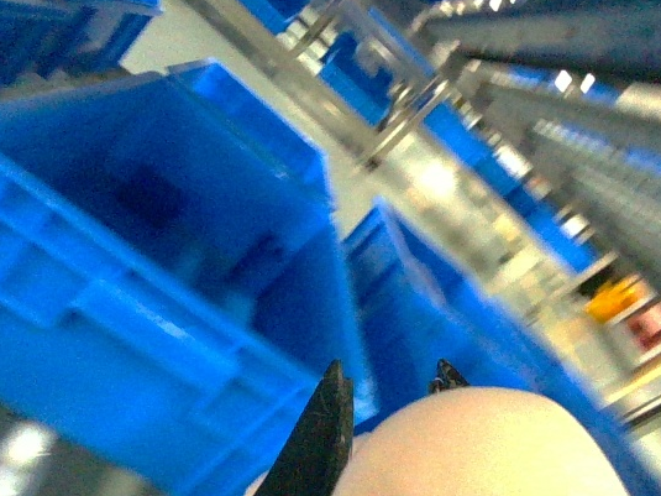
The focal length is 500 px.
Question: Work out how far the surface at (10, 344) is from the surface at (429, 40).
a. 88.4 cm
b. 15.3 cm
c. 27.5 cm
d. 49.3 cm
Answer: a

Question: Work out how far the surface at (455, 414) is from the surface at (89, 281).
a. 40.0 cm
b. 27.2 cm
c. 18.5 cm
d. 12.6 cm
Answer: b

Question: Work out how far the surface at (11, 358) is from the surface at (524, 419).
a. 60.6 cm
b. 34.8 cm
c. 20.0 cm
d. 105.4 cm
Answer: b

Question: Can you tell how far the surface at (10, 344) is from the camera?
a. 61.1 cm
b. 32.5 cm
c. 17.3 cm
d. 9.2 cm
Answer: b

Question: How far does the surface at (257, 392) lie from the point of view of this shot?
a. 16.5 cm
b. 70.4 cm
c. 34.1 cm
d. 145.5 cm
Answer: c

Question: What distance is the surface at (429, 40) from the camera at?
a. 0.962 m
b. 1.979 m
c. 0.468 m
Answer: a

